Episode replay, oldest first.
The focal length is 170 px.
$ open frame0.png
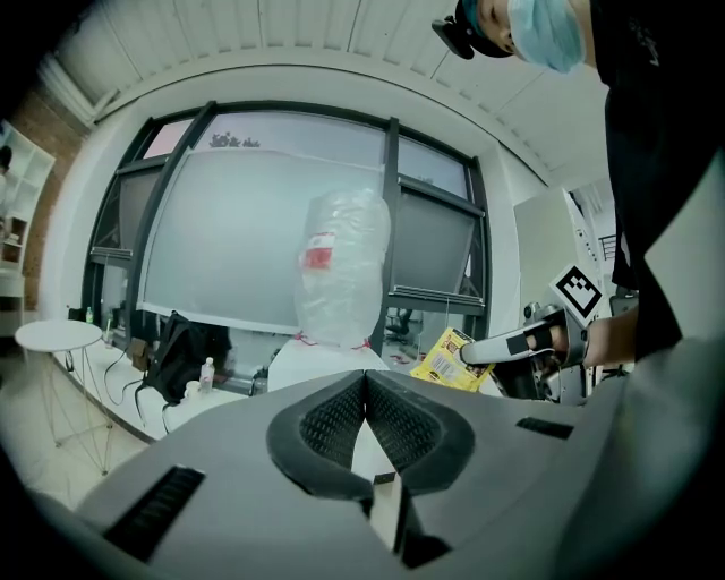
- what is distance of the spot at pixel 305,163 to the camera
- 109.9 centimeters
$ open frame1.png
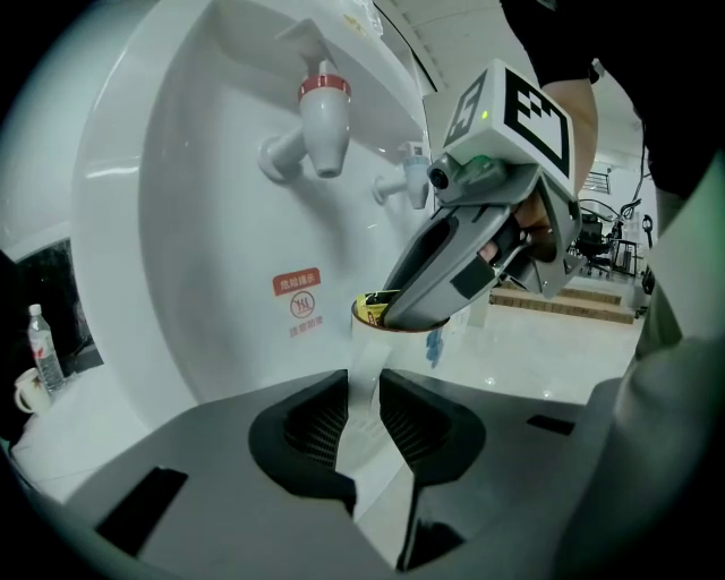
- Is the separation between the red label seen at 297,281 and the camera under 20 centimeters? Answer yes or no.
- Yes
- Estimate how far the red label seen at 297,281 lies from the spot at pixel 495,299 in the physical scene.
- 206.5 centimeters
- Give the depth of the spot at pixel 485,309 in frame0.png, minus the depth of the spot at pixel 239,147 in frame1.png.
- 122.4 centimeters
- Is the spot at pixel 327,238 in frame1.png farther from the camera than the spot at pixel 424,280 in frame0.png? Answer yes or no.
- No
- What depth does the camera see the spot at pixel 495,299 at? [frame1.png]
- 156.8 centimeters
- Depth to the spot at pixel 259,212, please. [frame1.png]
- 8.9 centimeters
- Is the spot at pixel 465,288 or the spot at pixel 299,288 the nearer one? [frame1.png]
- The spot at pixel 465,288
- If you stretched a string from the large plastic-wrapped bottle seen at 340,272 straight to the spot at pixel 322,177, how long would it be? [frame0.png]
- 108.0 centimeters
